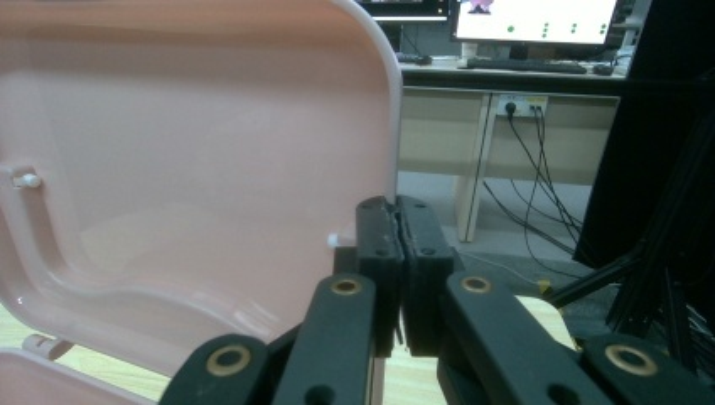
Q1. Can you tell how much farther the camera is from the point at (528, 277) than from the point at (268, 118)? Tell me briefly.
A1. The point at (528, 277) is 47.7 inches farther back.

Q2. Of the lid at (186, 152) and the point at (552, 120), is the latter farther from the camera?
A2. Yes

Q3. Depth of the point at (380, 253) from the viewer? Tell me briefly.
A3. Somewhere near 3.1 inches.

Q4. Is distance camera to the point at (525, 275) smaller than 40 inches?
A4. No

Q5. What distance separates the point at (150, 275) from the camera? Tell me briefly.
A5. The camera is 7.9 inches from the point at (150, 275).

